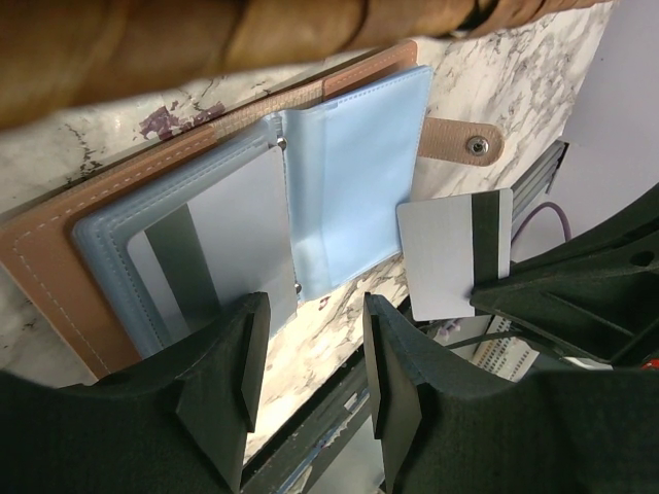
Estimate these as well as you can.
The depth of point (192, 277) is 0.116 metres.
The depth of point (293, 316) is 0.181 metres.
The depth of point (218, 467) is 0.093 metres.
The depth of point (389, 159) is 0.169 metres.
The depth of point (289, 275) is 0.161 metres.
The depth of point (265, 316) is 0.148 metres.
